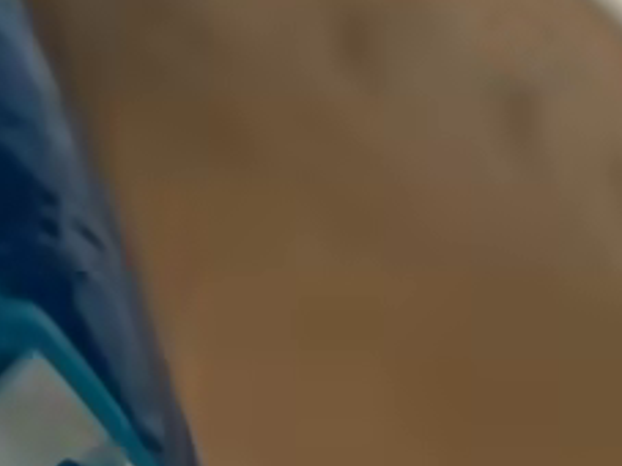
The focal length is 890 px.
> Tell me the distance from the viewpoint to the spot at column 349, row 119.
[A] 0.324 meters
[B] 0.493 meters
A
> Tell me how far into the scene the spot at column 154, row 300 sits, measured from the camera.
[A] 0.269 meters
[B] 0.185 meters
A
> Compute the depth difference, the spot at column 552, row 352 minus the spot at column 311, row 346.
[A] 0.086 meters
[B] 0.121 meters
A
